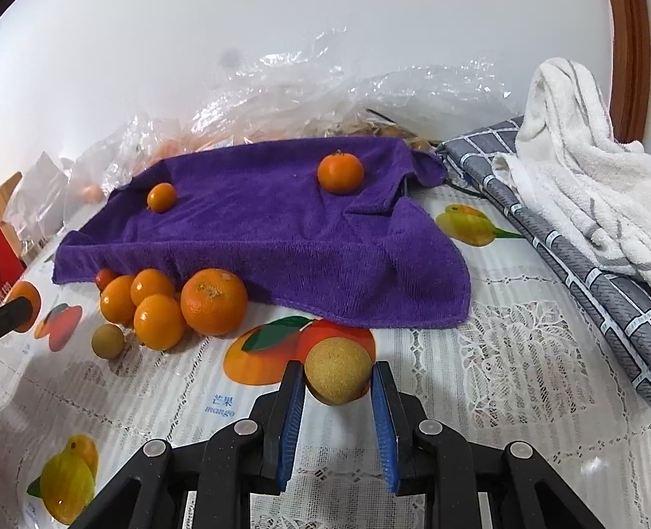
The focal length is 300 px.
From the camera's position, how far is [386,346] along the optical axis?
0.497 feet

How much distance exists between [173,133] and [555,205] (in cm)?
49.2

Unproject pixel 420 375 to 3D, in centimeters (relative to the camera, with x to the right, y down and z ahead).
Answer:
(4.6, 5.4, 13.5)

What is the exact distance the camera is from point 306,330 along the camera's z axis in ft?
0.55

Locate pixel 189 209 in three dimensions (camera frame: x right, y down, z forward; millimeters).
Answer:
(-145, -61, 298)

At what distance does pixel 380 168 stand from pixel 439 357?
0.696 feet

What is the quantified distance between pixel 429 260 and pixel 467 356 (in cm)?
5.5

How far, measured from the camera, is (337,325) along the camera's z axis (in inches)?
6.53

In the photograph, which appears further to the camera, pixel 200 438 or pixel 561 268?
pixel 561 268

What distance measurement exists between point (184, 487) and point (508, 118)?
428 millimetres

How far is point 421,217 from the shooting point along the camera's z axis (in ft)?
0.57

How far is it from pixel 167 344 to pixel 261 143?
0.27 m

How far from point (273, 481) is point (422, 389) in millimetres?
93

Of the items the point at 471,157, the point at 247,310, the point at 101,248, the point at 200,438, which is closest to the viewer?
the point at 200,438

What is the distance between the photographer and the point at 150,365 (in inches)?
6.22

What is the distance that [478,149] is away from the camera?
0.27m

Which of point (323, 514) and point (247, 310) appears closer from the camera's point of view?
point (323, 514)

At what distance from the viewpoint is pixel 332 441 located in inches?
4.57

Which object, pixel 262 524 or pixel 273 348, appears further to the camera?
pixel 273 348

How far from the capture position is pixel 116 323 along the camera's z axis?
177 millimetres

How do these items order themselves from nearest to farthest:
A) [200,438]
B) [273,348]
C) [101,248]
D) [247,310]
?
[200,438] < [273,348] < [247,310] < [101,248]

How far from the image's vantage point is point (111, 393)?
0.14 m

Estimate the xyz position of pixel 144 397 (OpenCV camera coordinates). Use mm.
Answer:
(-106, 74, 140)
